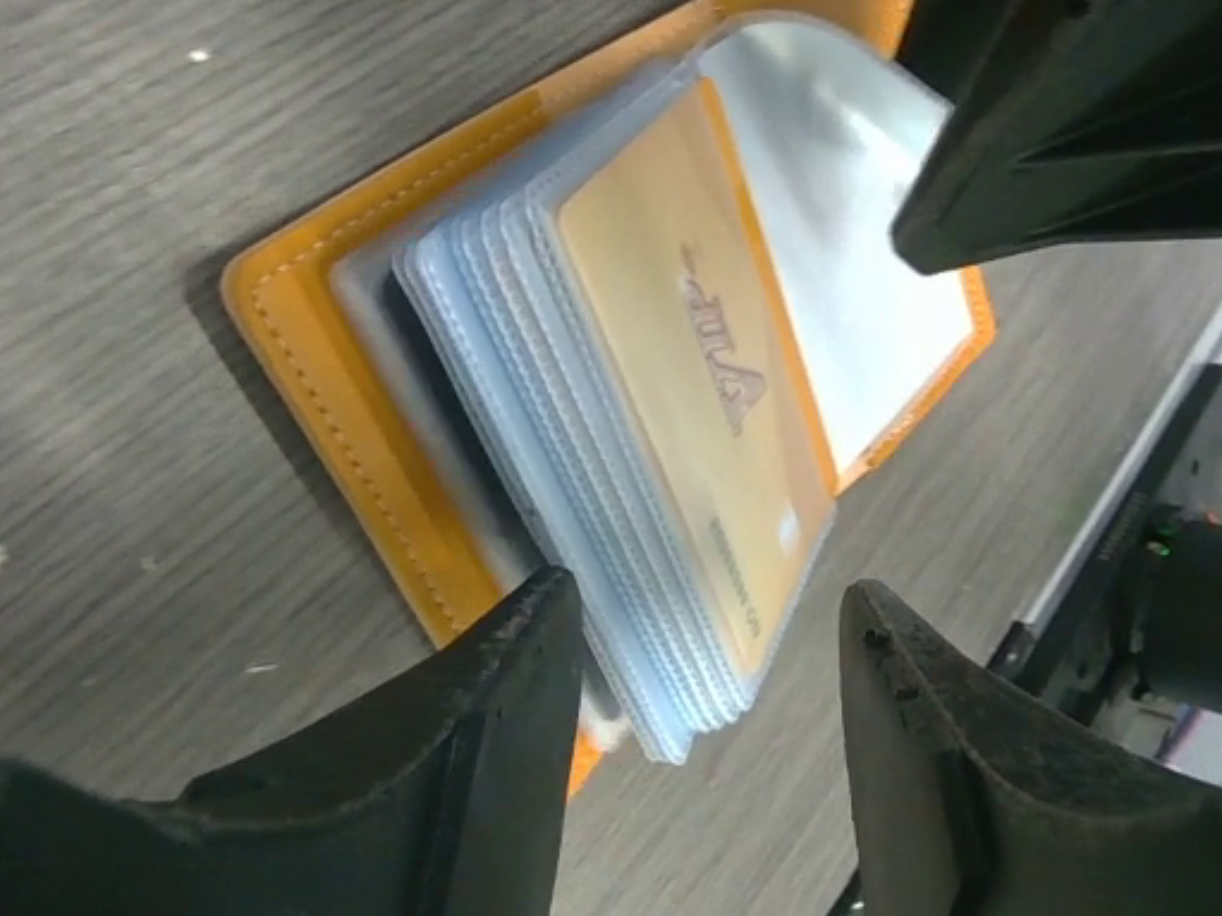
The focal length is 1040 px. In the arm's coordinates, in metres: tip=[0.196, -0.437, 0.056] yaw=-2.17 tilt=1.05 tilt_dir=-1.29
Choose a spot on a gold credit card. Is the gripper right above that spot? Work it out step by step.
Gold credit card: at (661, 237)
Going straight down, the gripper lands at: (664, 580)
Gap right in the picture ≈ 0.004 m
Gap up in the picture ≈ 0.051 m
Picture right, in the arm's axes = (cos(yaw), sin(yaw)) = (cos(-2.17), sin(-2.17)) = (-0.564, -0.826)
Picture up, in the arm's axes = (-sin(yaw), cos(yaw)) = (0.826, -0.564)
Move = gap right × picture right + gap up × picture up = 0.004 × (-0.564, -0.826) + 0.051 × (0.826, -0.564) = (0.040, -0.032) m
Goal = tip + move = (0.196, -0.437) + (0.040, -0.032) = (0.236, -0.469) m
Length of the move = √(0.040² + (-0.032)²) = 0.051 m
Lined up (within 0.02 m)? 0.051 ≥ 0.02, so no
